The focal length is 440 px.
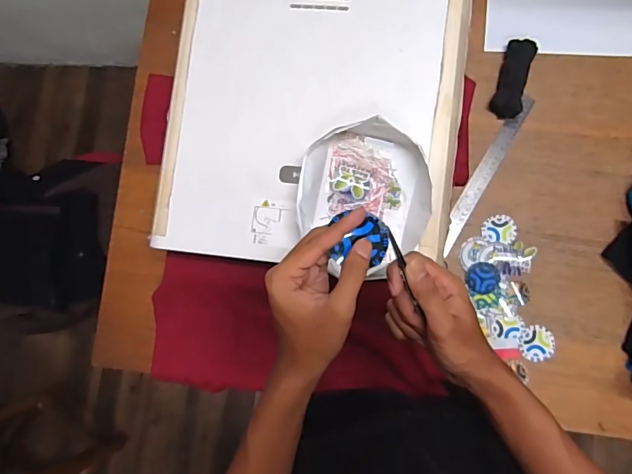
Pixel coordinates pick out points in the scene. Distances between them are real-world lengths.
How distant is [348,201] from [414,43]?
23.5cm

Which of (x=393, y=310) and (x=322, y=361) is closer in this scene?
(x=322, y=361)

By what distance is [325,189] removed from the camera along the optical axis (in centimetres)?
58.0

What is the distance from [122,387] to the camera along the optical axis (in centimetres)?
158.8

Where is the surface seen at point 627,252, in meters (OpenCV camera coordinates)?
(0.494, 0.024, 0.677)

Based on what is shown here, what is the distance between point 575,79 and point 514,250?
11.99 inches

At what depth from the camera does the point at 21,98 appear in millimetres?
1819

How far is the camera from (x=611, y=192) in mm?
696

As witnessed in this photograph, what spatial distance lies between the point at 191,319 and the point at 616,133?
2.507 feet

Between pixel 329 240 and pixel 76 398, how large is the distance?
1.577 m

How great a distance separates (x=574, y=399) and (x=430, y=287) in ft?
1.559

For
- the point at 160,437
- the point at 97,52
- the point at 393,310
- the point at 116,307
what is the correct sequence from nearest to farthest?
the point at 393,310 → the point at 116,307 → the point at 160,437 → the point at 97,52

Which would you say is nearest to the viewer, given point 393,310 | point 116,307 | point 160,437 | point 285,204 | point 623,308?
point 393,310

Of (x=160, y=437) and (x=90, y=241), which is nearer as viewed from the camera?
(x=90, y=241)

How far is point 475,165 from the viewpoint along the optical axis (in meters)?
0.733

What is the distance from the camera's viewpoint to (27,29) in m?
1.729

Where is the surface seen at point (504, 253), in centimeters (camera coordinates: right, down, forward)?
(30.8, 2.8, 70.4)

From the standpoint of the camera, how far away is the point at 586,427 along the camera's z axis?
26.12 inches

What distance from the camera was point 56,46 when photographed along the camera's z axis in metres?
1.795

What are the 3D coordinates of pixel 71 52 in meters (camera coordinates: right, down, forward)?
(-0.977, -0.739, 1.796)

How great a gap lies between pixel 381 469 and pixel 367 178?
33.6cm

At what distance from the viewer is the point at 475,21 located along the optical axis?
74.4 centimetres

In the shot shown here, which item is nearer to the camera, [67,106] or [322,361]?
[322,361]
